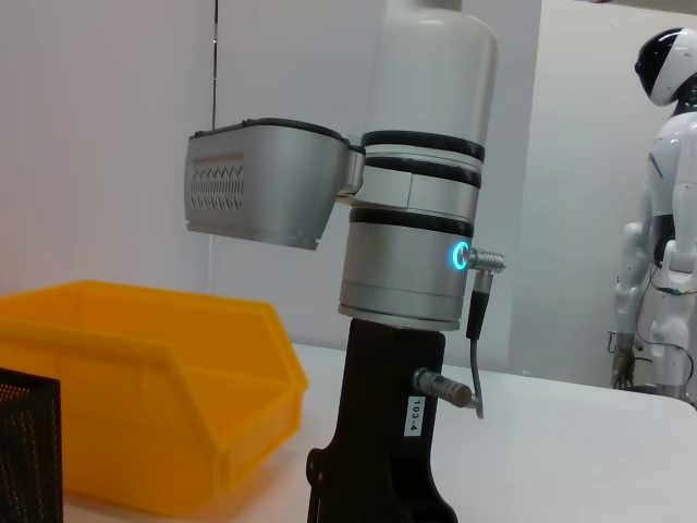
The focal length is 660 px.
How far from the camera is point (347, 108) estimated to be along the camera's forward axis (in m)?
0.837

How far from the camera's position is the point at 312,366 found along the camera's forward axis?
2.566 feet

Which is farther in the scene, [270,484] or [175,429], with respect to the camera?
[270,484]

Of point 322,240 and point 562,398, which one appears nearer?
point 562,398

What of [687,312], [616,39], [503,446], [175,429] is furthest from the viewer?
[616,39]

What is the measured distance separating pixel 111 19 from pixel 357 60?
294 mm

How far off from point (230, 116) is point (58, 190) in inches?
12.16

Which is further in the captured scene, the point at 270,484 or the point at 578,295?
the point at 578,295

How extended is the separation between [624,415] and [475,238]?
0.853 ft

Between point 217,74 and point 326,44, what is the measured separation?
0.503 ft

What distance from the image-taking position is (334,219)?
855mm

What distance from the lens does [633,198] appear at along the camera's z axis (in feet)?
8.127

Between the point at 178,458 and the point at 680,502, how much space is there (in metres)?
0.367

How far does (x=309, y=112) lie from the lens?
85.3 cm

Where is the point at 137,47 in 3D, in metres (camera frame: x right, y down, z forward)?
(-0.221, -0.236, 0.728)

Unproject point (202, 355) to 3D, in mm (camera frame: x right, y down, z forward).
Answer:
(-114, 75, 543)

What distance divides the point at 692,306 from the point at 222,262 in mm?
1353

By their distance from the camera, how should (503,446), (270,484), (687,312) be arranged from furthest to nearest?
(687,312)
(503,446)
(270,484)

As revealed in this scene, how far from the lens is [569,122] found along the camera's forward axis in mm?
2493

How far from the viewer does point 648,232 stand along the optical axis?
7.005 ft

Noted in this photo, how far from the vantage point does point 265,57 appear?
0.861 m

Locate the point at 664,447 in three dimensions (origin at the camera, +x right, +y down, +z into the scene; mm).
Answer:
(290, 164, 600)

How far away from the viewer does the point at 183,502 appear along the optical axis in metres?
0.422
